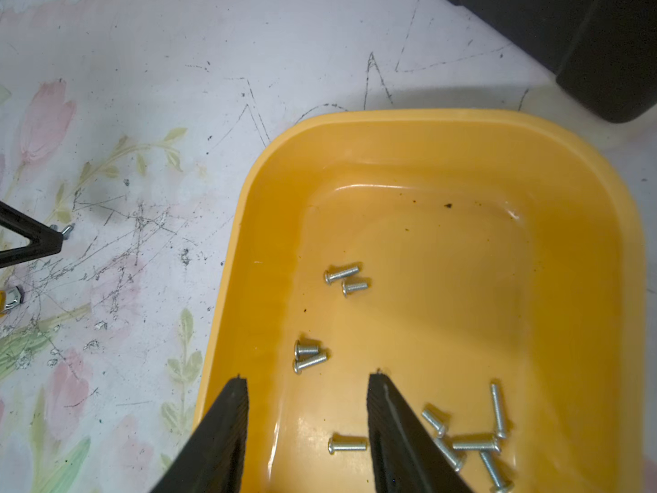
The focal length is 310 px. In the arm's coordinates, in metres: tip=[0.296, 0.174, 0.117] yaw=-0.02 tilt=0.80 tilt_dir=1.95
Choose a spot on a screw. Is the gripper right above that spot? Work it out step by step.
Screw: at (352, 271)
Spot straight below the gripper: (366, 351)
Offset right in the image ≈ -0.006 m
Offset up in the image ≈ 0.045 m
Image right, in the arm's axes = (cos(yaw), sin(yaw)) = (cos(-0.02), sin(-0.02)) = (1.000, -0.020)
Image up, in the arm's axes = (-sin(yaw), cos(yaw)) = (0.020, 1.000)
Move = offset right × image right + offset up × image up = -0.006 × (1.000, -0.020) + 0.045 × (0.020, 1.000) = (-0.005, 0.045) m
Goal = tip + move = (0.296, 0.174) + (-0.005, 0.045) = (0.291, 0.219) m
Distance to move = √((-0.005)² + 0.045²) = 0.045 m
Lined up (within 0.02 m)? 0.045 ≥ 0.02, so no
